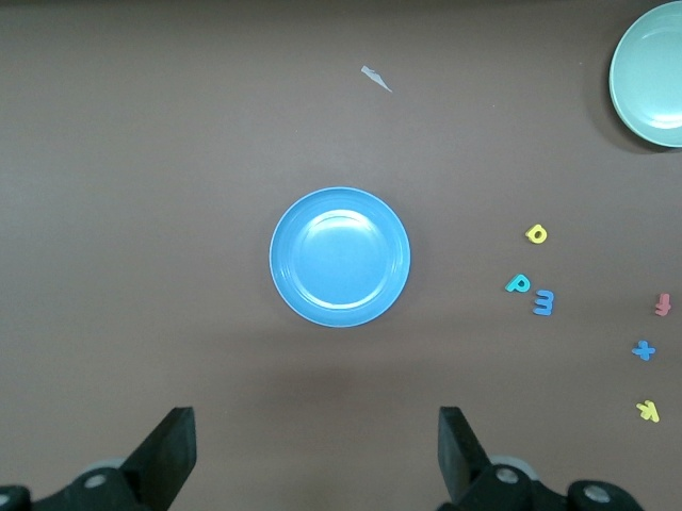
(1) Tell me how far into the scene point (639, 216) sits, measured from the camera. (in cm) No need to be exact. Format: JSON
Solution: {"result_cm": 60}
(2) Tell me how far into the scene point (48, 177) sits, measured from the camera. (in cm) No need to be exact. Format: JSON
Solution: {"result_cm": 59}
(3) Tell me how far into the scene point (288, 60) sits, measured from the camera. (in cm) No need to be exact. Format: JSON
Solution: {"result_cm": 59}
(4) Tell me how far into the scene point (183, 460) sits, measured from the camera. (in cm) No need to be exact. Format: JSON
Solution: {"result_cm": 14}
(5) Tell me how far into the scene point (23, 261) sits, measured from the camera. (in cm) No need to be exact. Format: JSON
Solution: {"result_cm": 60}
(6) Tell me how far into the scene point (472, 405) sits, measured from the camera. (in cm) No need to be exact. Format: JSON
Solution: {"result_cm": 62}
